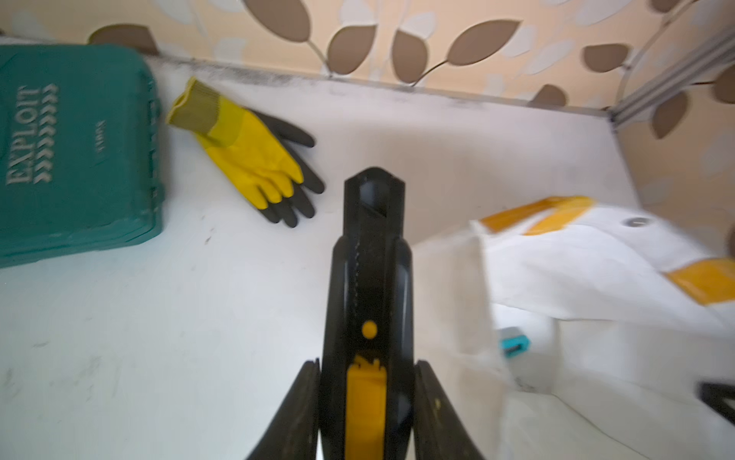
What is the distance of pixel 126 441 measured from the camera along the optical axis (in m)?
0.26

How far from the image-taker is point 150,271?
0.31 m

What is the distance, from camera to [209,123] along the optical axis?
35.0 centimetres

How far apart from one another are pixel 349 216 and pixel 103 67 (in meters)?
0.42

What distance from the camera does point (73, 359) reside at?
0.27 m

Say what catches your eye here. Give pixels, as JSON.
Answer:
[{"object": "art knife", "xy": [371, 255]}, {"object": "pouch", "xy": [576, 270]}]

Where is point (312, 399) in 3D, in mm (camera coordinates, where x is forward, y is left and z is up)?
(75, 16, -47)

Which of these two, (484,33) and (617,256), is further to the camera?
(484,33)

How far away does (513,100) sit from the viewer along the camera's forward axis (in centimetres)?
54.3

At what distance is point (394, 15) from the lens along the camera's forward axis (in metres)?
0.39

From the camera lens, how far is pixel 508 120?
0.51 meters

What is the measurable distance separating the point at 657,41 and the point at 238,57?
0.73 meters

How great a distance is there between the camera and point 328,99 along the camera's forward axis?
434 millimetres

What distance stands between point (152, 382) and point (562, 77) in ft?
2.61

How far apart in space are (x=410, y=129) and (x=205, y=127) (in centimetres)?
31.6

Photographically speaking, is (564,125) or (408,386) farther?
(564,125)

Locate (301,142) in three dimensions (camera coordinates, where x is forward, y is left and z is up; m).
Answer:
(0.379, 0.096, 0.120)

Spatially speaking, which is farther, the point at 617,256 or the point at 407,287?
the point at 617,256
